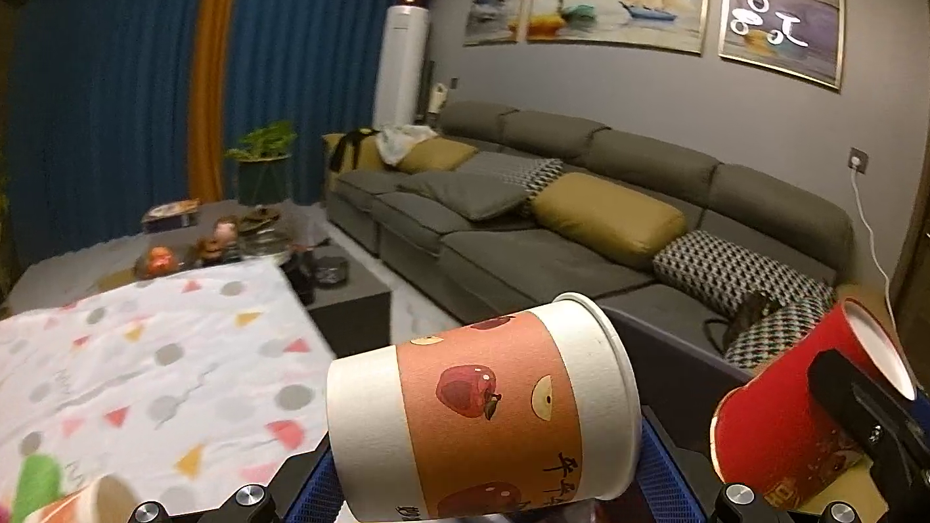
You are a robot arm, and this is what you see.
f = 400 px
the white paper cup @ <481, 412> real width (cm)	5.2
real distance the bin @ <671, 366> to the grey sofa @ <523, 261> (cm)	103.8
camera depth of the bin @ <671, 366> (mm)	316
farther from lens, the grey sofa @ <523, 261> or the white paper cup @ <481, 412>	grey sofa
